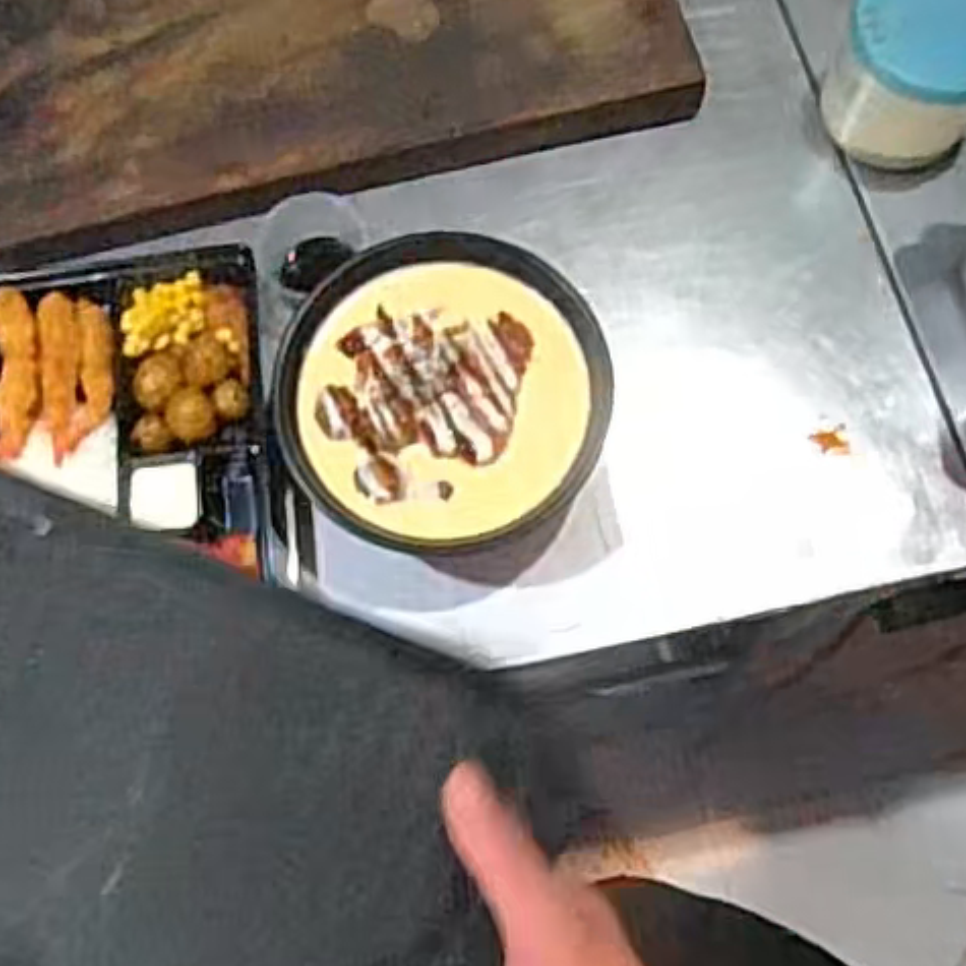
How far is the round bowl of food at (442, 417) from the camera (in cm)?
70.9
